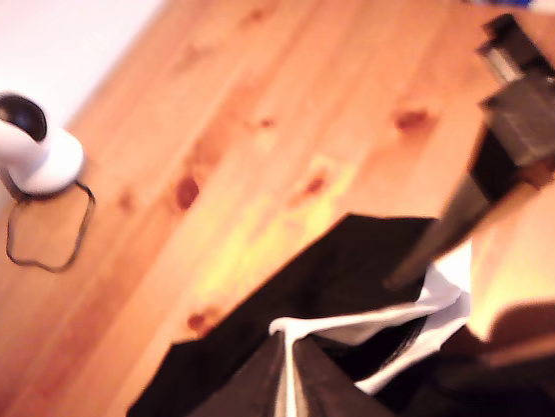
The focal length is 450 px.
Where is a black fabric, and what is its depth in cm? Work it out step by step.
Position in the image: (333, 279)
Edges: (155, 375), (416, 239)
Span in the image = sqrt((416 - 155)^2 + (375 - 239)^2) = 294 px
Physical span ≈ 23.6 cm
Depth = focal length * physical span / span in the image = 450 * 23.6 / 294 = 36.1 cm
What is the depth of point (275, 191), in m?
0.437
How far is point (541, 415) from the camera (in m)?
0.285
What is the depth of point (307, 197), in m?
0.423
